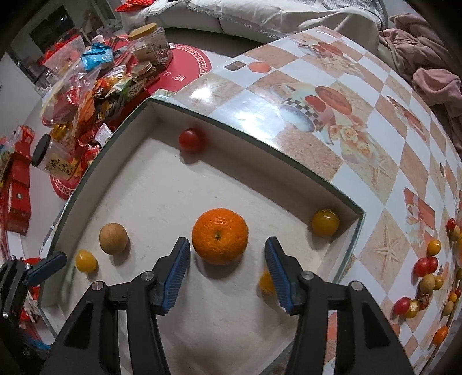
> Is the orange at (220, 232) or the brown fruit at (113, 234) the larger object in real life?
the orange
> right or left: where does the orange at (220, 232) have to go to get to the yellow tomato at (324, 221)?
right
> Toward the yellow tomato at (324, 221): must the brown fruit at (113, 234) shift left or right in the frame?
right
